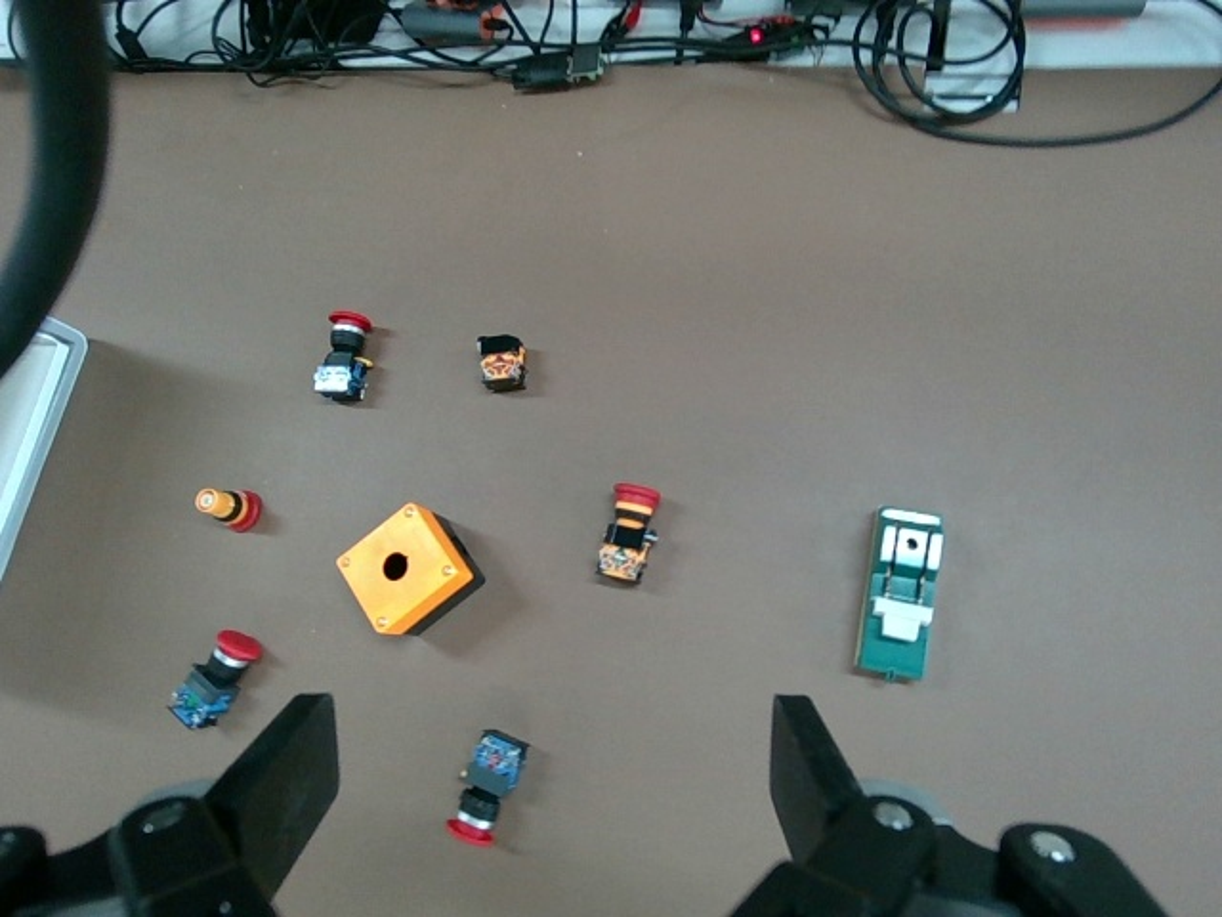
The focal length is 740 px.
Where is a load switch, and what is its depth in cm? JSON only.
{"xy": [900, 591], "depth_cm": 52.5}
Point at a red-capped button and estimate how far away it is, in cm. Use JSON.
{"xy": [484, 784], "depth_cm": 55.2}
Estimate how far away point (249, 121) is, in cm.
81.4
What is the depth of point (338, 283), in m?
0.733
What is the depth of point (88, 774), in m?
0.650
